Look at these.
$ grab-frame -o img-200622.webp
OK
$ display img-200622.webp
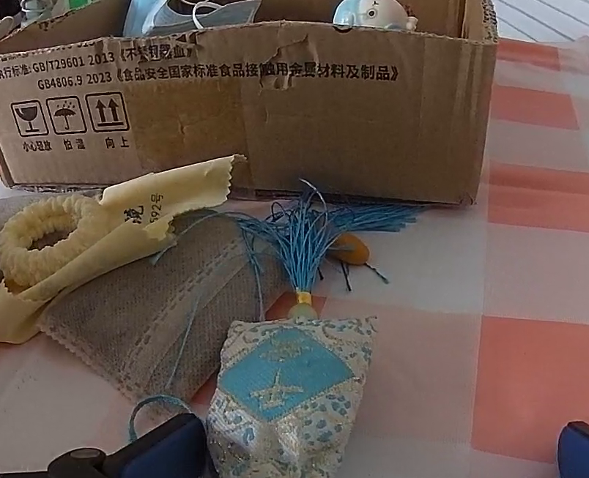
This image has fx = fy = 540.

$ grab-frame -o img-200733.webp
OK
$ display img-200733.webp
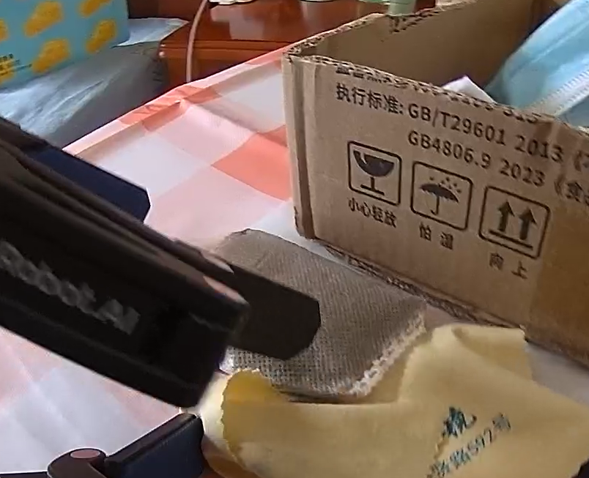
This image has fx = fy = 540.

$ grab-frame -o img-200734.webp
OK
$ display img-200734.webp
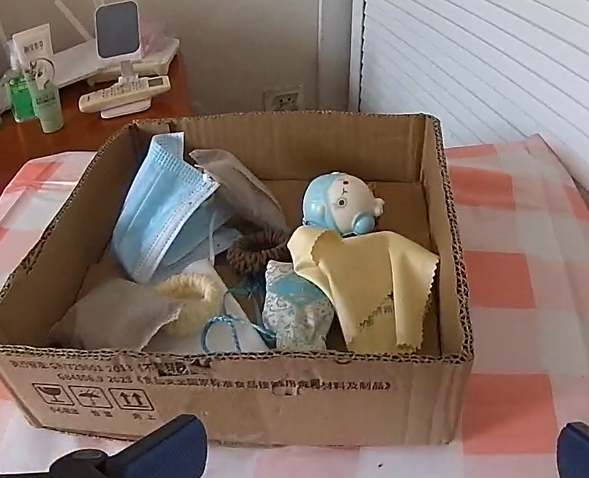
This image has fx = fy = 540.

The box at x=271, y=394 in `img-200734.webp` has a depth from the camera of 9.6 inches.
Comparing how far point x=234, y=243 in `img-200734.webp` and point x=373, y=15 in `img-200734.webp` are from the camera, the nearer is point x=234, y=243 in `img-200734.webp`.
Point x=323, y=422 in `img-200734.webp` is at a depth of 10.1 inches.
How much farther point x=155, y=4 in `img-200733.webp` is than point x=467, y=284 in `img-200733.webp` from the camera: 24.9 inches.
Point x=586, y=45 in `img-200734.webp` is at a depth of 16.6 inches.
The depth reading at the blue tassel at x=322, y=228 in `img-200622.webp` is 8.0 inches.
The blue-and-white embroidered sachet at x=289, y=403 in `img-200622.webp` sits 5.1 inches from the camera.
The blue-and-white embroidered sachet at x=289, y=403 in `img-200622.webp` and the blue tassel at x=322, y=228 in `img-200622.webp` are 3.4 inches apart.
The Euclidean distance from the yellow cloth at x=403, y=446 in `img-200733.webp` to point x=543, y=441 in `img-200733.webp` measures 1.3 inches.
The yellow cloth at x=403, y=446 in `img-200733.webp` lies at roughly 4.7 inches from the camera.
